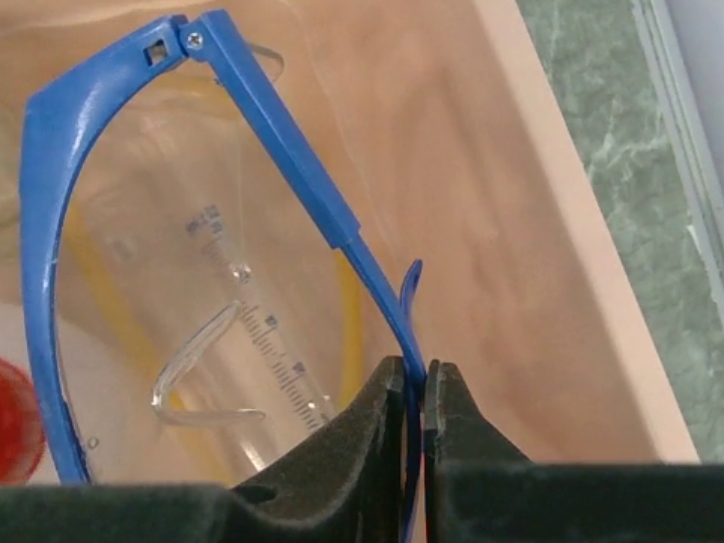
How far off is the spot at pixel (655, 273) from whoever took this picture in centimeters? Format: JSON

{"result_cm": 31.9}

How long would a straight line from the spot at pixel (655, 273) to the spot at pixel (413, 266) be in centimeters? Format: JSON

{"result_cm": 15.1}

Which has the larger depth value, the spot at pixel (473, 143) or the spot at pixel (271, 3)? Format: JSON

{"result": "spot at pixel (271, 3)"}

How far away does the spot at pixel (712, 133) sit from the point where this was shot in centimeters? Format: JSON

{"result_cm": 37.5}

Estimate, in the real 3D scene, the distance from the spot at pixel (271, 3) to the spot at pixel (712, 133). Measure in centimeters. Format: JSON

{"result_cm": 27.3}

